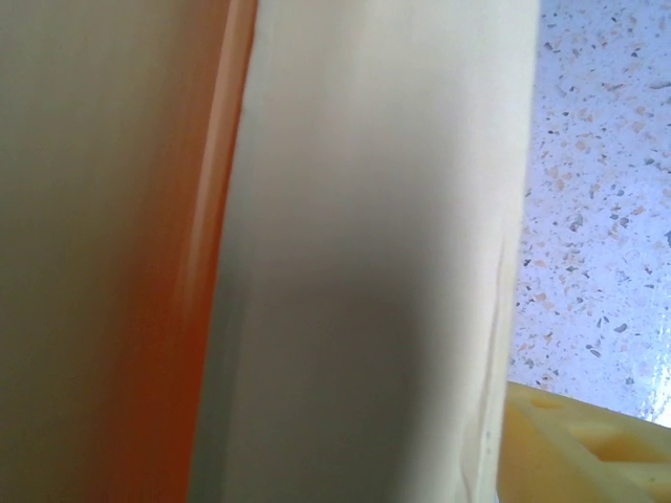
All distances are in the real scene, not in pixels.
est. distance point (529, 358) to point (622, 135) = 3 inches.
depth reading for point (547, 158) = 6 inches.
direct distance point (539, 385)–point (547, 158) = 3 inches.
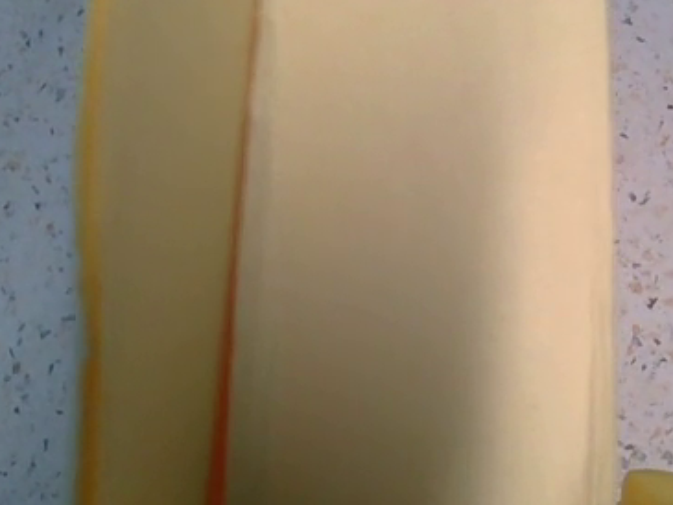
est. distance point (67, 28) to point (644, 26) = 7 inches.
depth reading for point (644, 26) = 7 inches.
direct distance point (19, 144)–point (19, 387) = 3 inches.
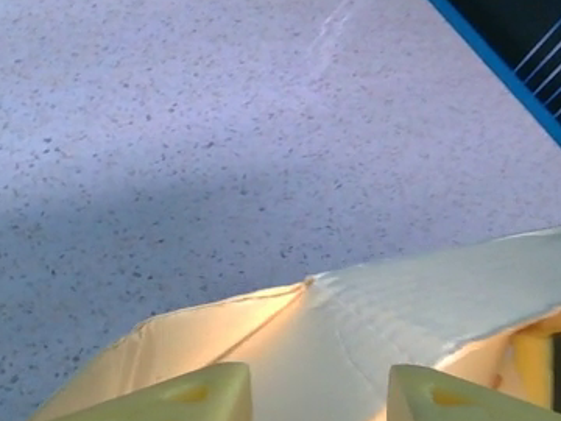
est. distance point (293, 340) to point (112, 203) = 10 inches.
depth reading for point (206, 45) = 20 inches.
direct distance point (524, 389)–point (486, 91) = 18 inches.
